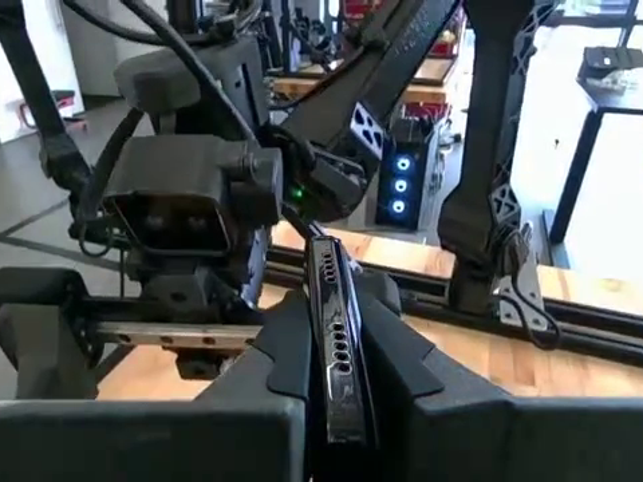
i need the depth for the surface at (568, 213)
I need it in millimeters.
Roughly 2429 mm.
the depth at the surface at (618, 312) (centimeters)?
Somewhere near 55.1 cm.
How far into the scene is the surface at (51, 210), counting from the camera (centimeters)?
Estimated at 279.7 cm.
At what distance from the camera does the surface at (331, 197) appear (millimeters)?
The surface at (331, 197) sits about 286 mm away.
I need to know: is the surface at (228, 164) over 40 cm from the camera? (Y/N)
N
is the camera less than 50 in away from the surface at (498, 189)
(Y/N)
Y
